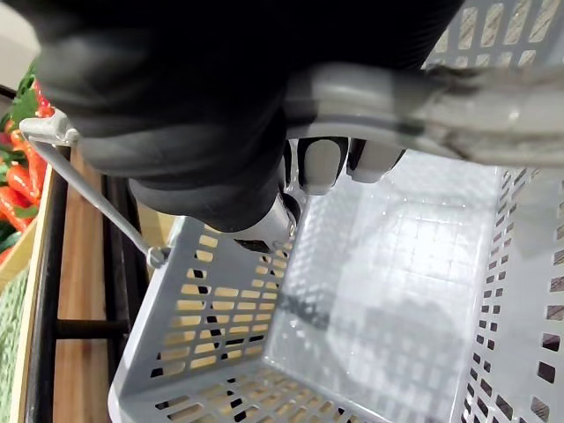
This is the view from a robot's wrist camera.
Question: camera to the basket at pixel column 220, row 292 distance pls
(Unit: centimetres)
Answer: 28.3 cm

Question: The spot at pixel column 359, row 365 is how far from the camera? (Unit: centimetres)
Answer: 28.7 cm

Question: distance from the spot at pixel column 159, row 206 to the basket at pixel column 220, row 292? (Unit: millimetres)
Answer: 228 mm

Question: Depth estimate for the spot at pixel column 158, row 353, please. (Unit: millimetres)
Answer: 218 mm

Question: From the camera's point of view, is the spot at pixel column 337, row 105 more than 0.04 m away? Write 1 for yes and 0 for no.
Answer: 1

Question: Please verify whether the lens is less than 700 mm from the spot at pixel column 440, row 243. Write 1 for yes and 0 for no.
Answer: 1

